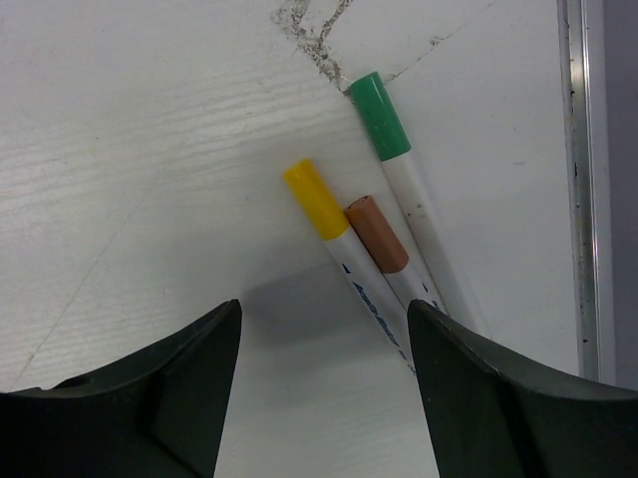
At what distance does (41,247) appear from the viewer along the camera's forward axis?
0.145 m

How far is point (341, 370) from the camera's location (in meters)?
0.169

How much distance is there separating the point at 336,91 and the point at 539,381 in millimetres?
117

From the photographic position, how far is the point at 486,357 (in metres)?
0.089

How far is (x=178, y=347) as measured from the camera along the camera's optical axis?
96 mm

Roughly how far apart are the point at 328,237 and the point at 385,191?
0.029 m

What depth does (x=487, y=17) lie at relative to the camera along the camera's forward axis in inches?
5.85

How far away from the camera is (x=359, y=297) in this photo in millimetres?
158

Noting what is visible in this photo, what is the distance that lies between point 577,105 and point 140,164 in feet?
0.582

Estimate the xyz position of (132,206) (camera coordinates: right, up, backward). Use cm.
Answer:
(-7.3, 1.4, -14.6)

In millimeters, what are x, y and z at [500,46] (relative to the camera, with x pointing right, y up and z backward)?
(68, 78, -151)

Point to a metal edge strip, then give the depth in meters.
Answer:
(571, 149), 0.165 meters

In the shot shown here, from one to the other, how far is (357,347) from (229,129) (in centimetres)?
10.2

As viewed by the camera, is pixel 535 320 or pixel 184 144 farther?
pixel 535 320

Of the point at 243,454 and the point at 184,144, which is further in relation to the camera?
the point at 243,454

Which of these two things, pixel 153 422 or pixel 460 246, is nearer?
pixel 153 422

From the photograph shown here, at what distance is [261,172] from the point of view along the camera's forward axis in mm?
149

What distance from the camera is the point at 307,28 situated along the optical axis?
0.464 feet
